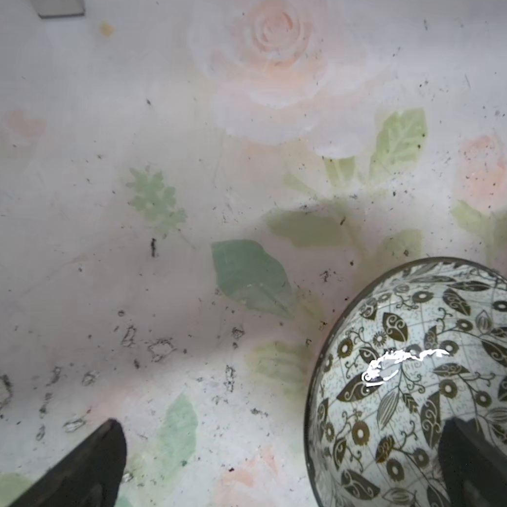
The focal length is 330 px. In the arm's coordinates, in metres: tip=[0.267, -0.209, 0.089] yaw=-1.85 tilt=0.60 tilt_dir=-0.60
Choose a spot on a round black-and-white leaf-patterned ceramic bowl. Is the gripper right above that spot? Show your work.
Round black-and-white leaf-patterned ceramic bowl: at (432, 393)
Going straight down, the gripper lands at: (249, 376)
Error right in the picture ≈ 0.097 m
Error up in the picture ≈ -0.011 m
Picture right, in the arm's axes = (cos(yaw), sin(yaw)) = (cos(-1.85), sin(-1.85)) = (-0.276, -0.961)
Picture up, in the arm's axes = (-sin(yaw), cos(yaw)) = (0.961, -0.276)
Move = error right × picture right + error up × picture up = 0.097 × (-0.276, -0.961) + (-0.011) × (0.961, -0.276) = (-0.037, -0.090) m
New position = tip + move = (0.267, -0.209) + (-0.037, -0.090) = (0.230, -0.299) m
Distance to move = √((-0.037)² + (-0.090)²) = 0.097 m
Lined up (within 0.02 m)? 0.097 ≥ 0.02, so no
